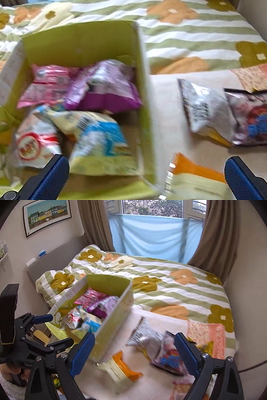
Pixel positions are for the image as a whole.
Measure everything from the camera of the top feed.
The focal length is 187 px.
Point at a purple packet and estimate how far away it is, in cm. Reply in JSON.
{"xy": [104, 88], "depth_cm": 29.0}
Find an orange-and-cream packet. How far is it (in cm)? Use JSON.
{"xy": [193, 188], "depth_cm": 22.9}
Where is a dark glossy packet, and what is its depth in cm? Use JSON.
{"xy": [257, 118], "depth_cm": 29.2}
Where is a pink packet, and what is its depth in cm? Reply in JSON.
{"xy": [43, 85], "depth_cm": 29.9}
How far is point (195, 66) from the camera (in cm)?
71.5
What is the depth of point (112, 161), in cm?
24.7
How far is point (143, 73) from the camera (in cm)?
26.3
